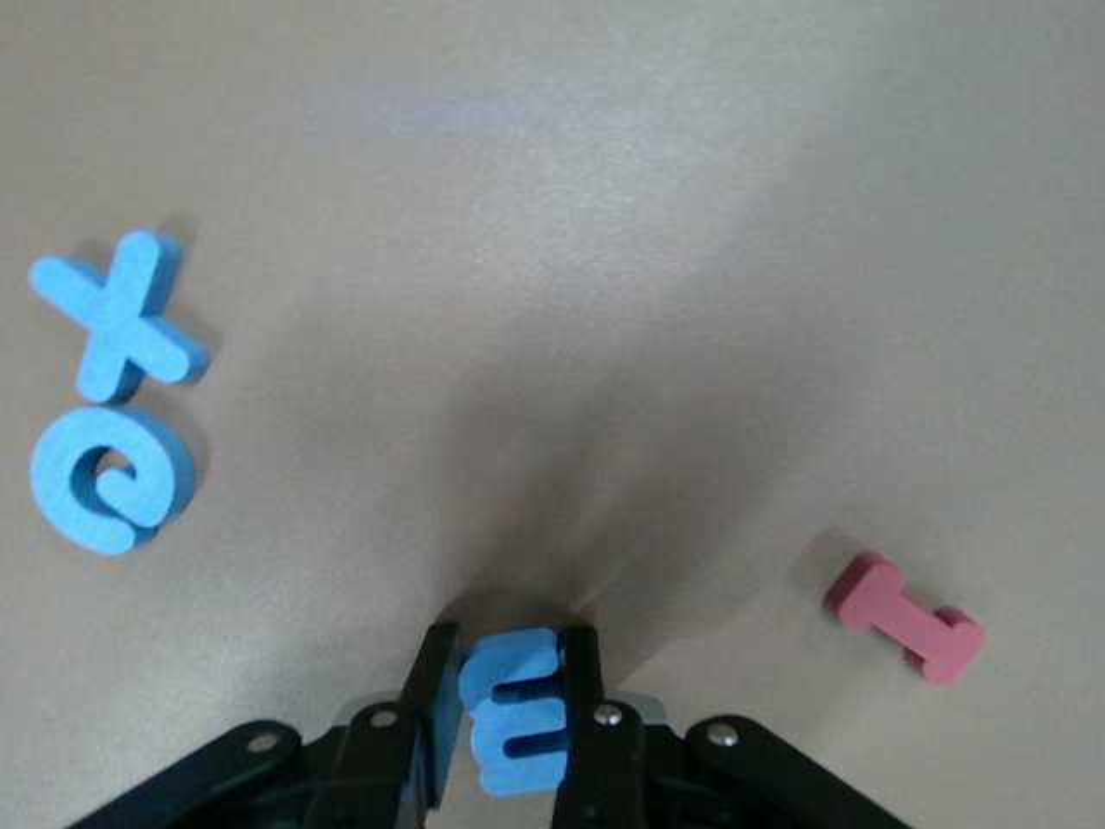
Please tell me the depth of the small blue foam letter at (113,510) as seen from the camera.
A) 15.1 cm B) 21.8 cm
A

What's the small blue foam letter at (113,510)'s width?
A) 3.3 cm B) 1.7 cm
A

